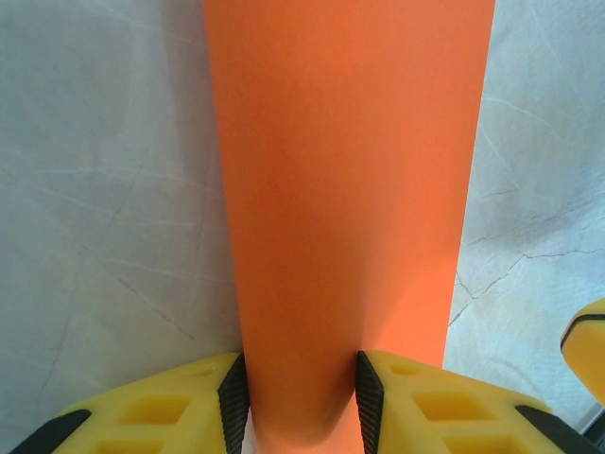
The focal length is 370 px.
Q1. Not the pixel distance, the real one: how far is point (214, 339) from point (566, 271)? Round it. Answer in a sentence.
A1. I get 0.20 m.

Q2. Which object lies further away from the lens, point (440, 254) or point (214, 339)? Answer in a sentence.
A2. Point (440, 254) is deeper.

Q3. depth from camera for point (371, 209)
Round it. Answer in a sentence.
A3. Its depth is about 0.09 m.

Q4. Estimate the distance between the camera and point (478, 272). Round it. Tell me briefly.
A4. Somewhere near 0.14 m.

